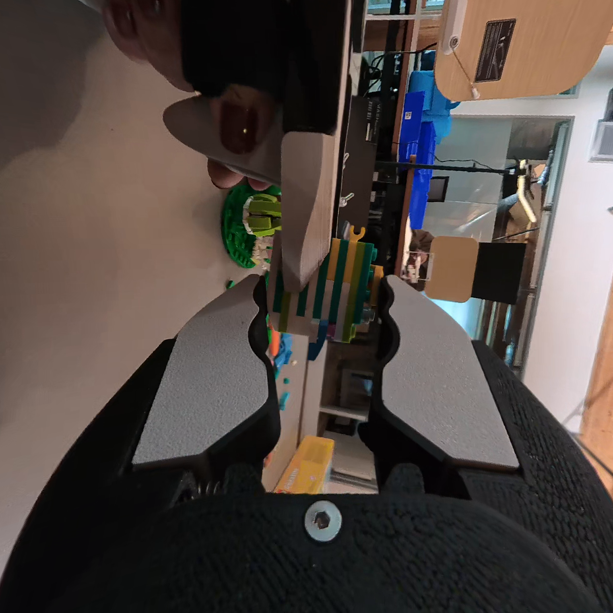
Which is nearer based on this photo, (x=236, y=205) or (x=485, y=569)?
(x=485, y=569)

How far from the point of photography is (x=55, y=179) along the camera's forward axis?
0.131 meters

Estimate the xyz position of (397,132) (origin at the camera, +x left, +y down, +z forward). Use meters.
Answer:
(-0.477, -0.908, 1.605)

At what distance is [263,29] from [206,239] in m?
0.164

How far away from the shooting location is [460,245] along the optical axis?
1605 millimetres

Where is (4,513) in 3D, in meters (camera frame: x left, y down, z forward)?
(0.116, 0.079, 0.134)

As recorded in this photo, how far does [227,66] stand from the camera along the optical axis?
0.279 feet

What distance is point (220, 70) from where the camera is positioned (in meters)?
0.086

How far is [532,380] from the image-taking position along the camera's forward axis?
3545 mm

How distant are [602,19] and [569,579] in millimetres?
660

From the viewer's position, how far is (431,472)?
64 millimetres

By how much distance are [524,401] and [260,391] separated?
6.2cm

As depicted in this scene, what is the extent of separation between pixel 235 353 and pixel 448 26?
1.746 ft

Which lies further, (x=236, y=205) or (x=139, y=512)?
(x=236, y=205)

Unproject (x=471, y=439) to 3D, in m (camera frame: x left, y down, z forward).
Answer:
(-0.034, 0.027, 0.065)

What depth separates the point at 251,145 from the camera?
0.101 m

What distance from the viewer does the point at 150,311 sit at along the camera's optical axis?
191mm

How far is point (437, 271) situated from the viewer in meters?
1.678

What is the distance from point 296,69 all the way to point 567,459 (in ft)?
0.362

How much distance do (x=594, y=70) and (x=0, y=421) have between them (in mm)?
4808
